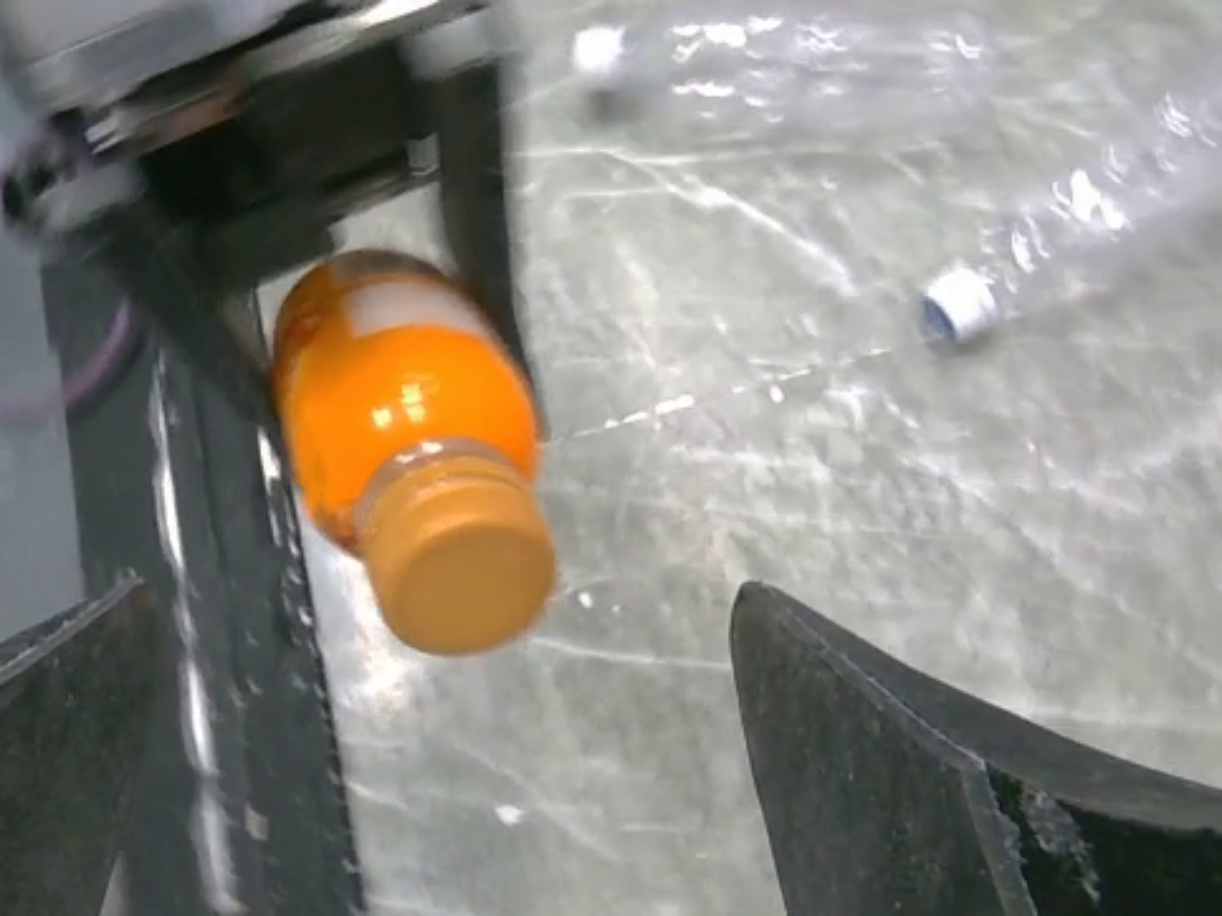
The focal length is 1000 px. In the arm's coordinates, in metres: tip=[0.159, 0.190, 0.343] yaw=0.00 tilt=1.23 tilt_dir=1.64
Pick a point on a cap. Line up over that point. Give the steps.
Cap: at (459, 560)
Spot straight below the gripper: (618, 762)
Gap right in the picture ~ -0.009 m
Gap up in the picture ~ 0.019 m
Picture right, in the arm's axes = (cos(yaw), sin(yaw)) = (cos(0.00), sin(0.00)) = (1.000, 0.000)
Picture up, in the arm's axes = (-sin(yaw), cos(yaw)) = (0.000, 1.000)
Move = gap right * picture right + gap up * picture up = -0.009 * (1.000, 0.000) + 0.019 * (0.000, 1.000) = (-0.009, 0.019) m
Target = tip + move = (0.159, 0.190) + (-0.009, 0.019) = (0.150, 0.209) m
Distance to move = sqrt((-0.009)**2 + 0.019**2) = 0.021 m
Lined up before the move (within 0.02 m)? 0.021 >= 0.02, so no
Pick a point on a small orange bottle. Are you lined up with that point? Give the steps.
Small orange bottle: at (403, 398)
Spot straight below the gripper: (618, 762)
Gap right in the picture ~ -0.024 m
Gap up in the picture ~ 0.060 m
Picture right, in the arm's axes = (cos(yaw), sin(yaw)) = (cos(0.00), sin(0.00)) = (1.000, 0.000)
Picture up, in the arm's axes = (-sin(yaw), cos(yaw)) = (0.000, 1.000)
Move = gap right * picture right + gap up * picture up = -0.024 * (1.000, 0.000) + 0.060 * (0.000, 1.000) = (-0.024, 0.060) m
Target = tip + move = (0.159, 0.190) + (-0.024, 0.060) = (0.135, 0.250) m
Distance to move = sqrt((-0.024)**2 + 0.060**2) = 0.065 m
Lined up (within 0.02 m)? 0.065 >= 0.02, so no
